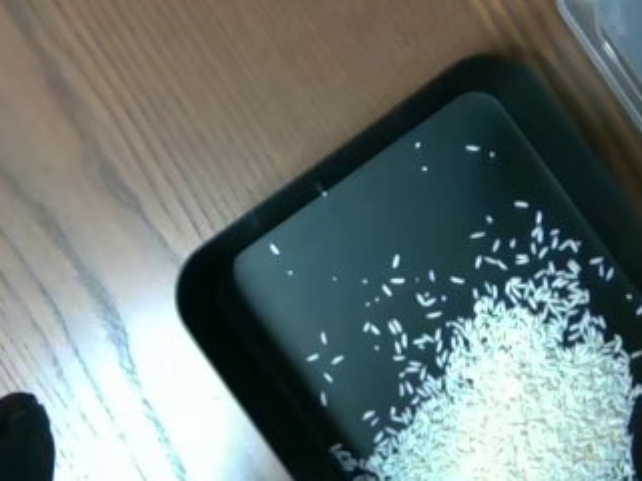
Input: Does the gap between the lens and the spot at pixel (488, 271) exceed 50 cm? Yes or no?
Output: No.
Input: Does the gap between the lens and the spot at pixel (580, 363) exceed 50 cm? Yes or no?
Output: No.
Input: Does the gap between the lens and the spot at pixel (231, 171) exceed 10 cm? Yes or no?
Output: Yes.
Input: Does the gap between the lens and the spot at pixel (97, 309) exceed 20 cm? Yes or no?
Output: Yes.
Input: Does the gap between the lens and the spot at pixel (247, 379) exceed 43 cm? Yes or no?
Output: No.
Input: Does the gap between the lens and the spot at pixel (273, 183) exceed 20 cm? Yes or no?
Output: Yes.
